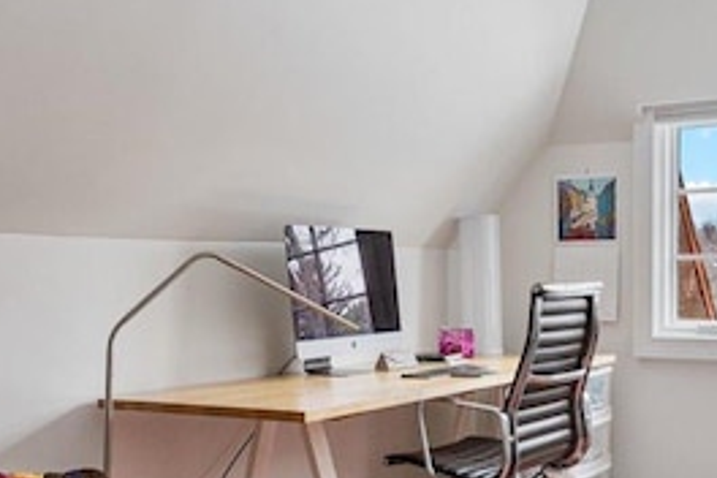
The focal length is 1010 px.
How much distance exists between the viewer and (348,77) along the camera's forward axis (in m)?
3.38

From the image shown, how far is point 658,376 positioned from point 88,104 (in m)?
2.57

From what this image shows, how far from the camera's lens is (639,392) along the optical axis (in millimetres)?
4173

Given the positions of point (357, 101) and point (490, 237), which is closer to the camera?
point (357, 101)

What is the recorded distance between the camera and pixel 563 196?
14.4 feet

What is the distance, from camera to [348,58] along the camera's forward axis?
3317mm

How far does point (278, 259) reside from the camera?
3.72 meters

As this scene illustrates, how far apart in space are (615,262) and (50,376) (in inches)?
93.0

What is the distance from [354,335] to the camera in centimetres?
367

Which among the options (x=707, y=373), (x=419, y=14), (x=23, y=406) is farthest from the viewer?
(x=707, y=373)

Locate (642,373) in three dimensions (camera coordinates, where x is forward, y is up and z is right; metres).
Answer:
(4.18, -0.57, 1.21)

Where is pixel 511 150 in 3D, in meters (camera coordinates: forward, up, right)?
(4.36, 0.38, 0.67)

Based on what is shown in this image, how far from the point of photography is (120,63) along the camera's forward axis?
2744 mm

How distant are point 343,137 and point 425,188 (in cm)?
65

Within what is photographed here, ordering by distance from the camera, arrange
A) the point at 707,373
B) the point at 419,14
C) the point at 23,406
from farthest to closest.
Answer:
the point at 707,373 → the point at 419,14 → the point at 23,406

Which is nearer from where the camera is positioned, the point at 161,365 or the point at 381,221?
the point at 161,365

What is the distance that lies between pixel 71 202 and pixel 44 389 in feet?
1.78

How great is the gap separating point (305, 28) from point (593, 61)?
5.27 feet

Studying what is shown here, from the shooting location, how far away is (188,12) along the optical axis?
2763 millimetres

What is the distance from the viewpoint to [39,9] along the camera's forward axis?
2.48 m

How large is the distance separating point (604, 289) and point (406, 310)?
0.85 m

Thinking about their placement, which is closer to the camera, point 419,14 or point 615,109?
point 419,14

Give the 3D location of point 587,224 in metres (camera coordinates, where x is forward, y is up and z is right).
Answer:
(4.31, 0.06, 0.99)
